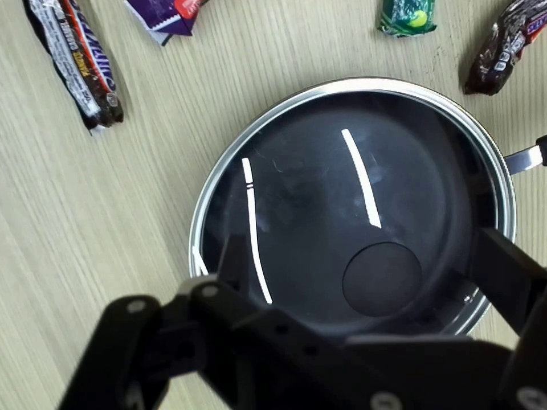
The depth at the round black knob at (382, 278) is 29.2 centimeters.
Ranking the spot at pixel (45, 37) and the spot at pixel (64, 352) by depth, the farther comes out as the spot at pixel (64, 352).
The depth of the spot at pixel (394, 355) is 9.0 centimeters.
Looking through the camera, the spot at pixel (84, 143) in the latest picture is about 35.5 centimeters away.
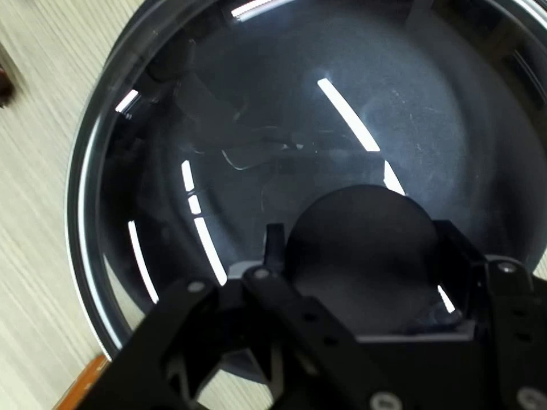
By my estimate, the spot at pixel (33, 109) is 30.2 centimeters from the camera.
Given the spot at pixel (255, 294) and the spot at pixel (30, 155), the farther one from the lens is the spot at pixel (30, 155).
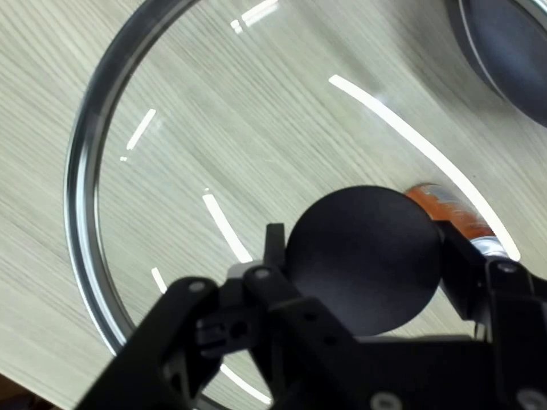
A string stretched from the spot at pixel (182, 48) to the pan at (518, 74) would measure 26.1 centimeters.
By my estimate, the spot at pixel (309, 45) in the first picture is 35.5 centimeters from the camera.
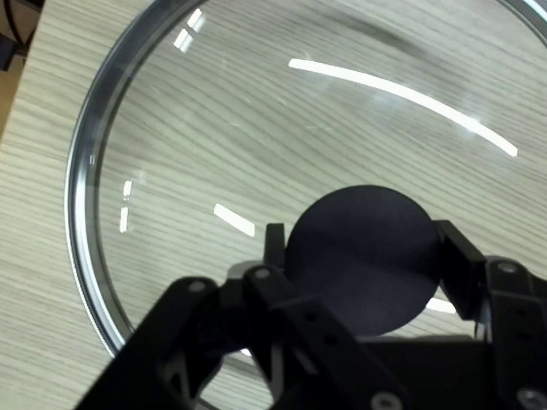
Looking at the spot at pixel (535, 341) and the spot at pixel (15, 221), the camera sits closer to the spot at pixel (535, 341).
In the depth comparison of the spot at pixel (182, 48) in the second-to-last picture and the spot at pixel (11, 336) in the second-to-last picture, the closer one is the spot at pixel (182, 48) in the second-to-last picture.
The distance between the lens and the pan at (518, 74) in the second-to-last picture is 31.9 centimeters.
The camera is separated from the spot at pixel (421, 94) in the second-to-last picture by 33.8 centimeters.
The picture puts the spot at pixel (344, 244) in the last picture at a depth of 14.8 centimeters.
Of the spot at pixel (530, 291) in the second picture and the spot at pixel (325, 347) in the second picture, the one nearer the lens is the spot at pixel (325, 347) in the second picture.
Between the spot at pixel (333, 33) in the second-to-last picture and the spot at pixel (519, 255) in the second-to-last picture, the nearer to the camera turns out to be the spot at pixel (333, 33) in the second-to-last picture.
